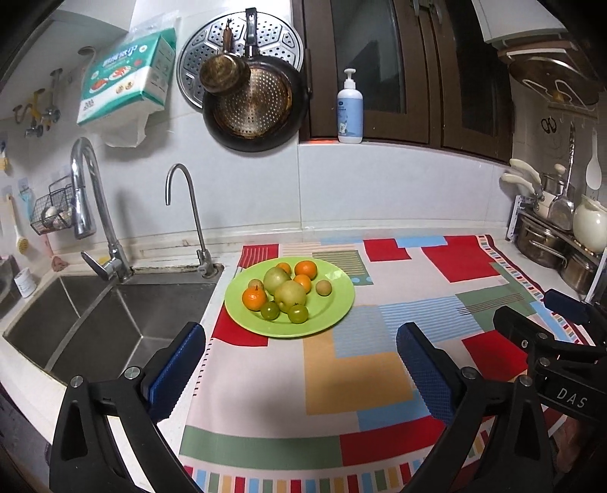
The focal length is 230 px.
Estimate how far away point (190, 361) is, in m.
0.09
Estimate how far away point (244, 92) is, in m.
0.38
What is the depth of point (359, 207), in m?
0.56
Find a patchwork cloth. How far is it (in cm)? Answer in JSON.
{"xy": [327, 411], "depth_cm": 21.9}
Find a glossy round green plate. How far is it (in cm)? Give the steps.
Location: (327, 310)
Endpoints: (225, 297), (354, 297)
Span in the image = 354 - 225 = 129 px
Real span: about 21.9 cm
Distance = focal length * real span / span in the image = 230 * 21.9 / 129 = 39.0 cm
